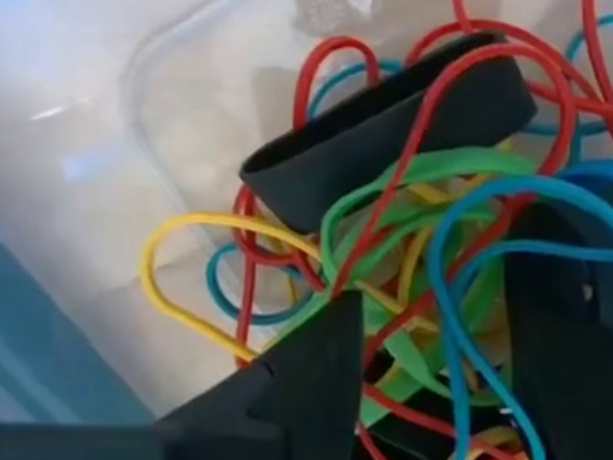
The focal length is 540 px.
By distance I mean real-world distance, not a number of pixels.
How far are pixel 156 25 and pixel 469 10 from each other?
0.236 ft

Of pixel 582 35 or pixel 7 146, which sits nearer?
pixel 582 35

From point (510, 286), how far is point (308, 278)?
50 millimetres

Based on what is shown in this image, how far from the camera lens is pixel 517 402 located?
0.342 feet

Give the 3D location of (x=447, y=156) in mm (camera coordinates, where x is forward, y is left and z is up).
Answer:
(102, -27, 14)

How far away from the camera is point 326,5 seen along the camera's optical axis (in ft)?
0.39

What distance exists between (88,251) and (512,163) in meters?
0.12

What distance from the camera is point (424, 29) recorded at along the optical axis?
0.12 metres

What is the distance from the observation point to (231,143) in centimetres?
13.9

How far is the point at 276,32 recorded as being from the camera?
125 millimetres

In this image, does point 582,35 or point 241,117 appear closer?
point 582,35

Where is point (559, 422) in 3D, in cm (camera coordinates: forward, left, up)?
(8.3, -4.1, -3.2)

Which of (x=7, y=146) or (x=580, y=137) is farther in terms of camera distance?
(x=7, y=146)

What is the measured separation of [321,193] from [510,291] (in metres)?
0.04

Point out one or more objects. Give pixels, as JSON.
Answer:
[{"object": "clear bin", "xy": [175, 67]}]

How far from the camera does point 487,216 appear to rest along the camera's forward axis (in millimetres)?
102

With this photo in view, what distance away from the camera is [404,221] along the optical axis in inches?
4.13

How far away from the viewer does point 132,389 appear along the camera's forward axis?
7.31 inches
